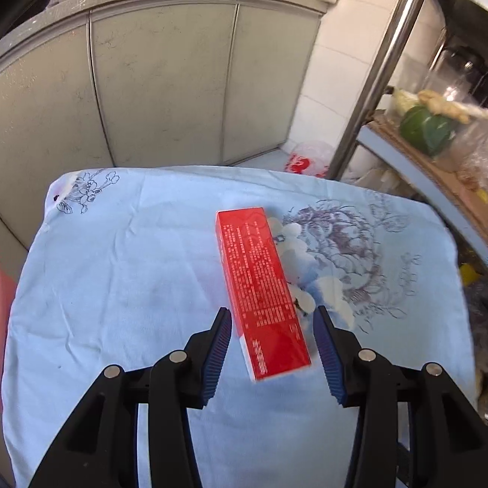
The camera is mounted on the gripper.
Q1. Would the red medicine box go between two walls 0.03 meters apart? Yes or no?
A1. no

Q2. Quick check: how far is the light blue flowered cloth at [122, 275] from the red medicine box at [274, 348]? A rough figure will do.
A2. around 0.14 meters

